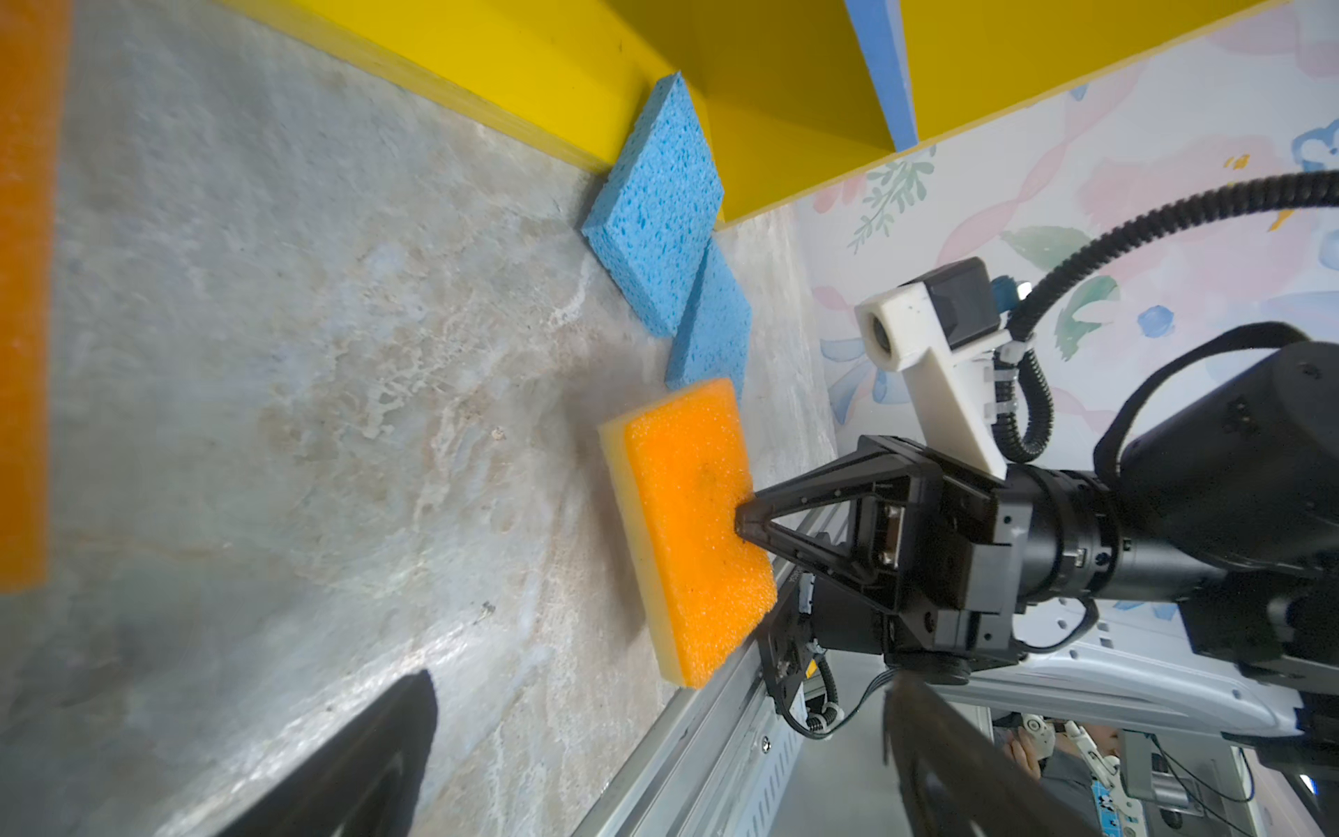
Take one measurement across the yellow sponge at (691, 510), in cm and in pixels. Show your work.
Physical span ≈ 11.4 cm
Opposite edges: (663, 400), (729, 654)
Span in pixels = √((729 - 663)² + (654 - 400)²) = 262 px
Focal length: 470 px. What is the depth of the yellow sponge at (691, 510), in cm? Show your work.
Distance = focal length · physical span / span in pixels = 470 · 11.4 / 262 = 20.5 cm
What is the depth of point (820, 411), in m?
0.578
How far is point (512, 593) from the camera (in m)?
0.178
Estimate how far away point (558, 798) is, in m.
0.185
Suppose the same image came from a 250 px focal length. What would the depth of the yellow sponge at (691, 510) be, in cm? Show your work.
Distance = focal length · physical span / span in pixels = 250 · 11.4 / 262 = 10.9 cm
